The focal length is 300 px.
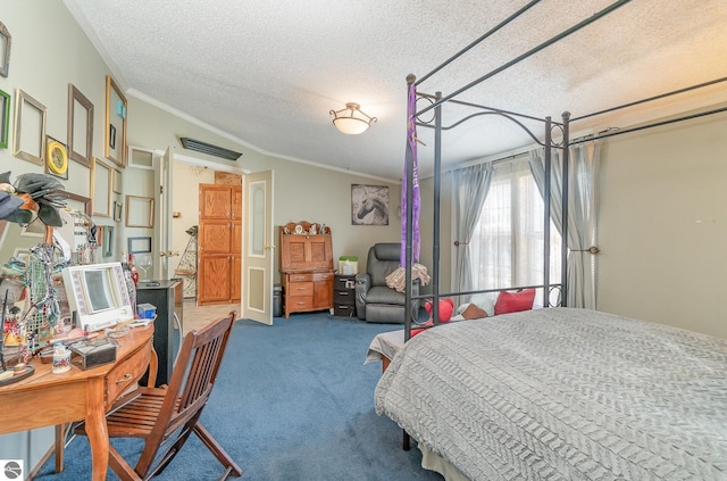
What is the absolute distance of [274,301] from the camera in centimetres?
468

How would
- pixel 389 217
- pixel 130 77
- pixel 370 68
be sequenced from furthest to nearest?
pixel 389 217
pixel 130 77
pixel 370 68

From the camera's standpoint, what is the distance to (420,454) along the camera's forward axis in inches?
69.2

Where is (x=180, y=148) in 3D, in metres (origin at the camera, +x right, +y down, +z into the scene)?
(-2.19, -1.10, 3.63)

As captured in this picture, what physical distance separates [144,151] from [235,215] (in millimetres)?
2599

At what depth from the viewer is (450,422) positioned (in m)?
1.23

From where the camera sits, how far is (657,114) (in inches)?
96.6

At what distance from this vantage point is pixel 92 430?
985mm

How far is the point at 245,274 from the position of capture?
15.1ft

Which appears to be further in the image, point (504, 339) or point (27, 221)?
point (504, 339)

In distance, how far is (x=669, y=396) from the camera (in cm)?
98

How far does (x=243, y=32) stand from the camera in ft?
6.55

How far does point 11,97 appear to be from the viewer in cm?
137

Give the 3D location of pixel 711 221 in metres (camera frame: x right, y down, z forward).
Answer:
(2.47, -0.14, 2.16)

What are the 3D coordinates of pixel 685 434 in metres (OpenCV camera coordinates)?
(0.83, 0.50, 0.78)

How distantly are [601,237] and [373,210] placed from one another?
359 cm

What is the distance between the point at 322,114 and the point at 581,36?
7.28 ft

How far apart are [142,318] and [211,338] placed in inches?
26.7

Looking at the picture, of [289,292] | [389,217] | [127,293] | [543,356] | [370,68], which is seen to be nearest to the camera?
[543,356]

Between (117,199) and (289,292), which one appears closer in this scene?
(117,199)

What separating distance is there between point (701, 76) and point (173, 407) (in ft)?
11.5

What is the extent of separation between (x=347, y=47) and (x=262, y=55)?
665 millimetres

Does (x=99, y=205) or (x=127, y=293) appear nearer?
(x=127, y=293)
